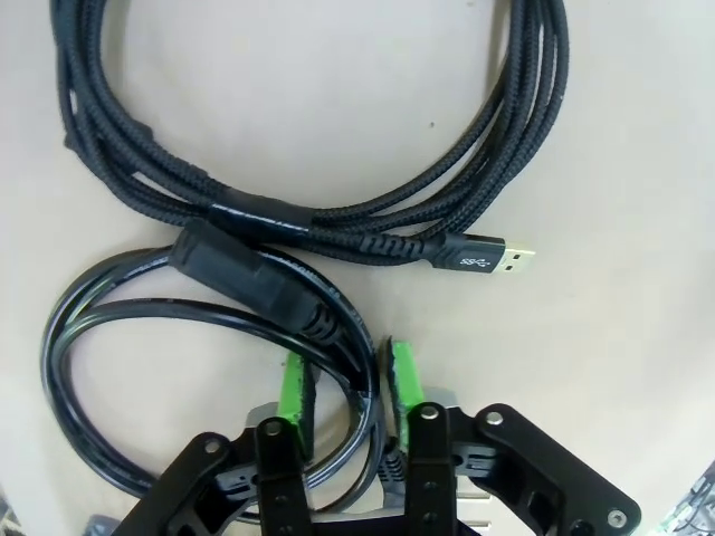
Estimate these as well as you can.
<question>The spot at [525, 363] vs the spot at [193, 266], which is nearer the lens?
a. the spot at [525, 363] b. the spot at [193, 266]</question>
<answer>b</answer>
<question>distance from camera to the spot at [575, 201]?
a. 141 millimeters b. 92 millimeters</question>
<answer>a</answer>
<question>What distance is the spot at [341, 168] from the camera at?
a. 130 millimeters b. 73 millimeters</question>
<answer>a</answer>
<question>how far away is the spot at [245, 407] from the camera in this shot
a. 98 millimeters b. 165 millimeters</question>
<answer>b</answer>
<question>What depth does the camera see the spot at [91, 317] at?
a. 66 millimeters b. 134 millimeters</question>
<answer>b</answer>
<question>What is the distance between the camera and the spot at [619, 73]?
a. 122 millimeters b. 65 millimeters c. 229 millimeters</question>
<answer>a</answer>
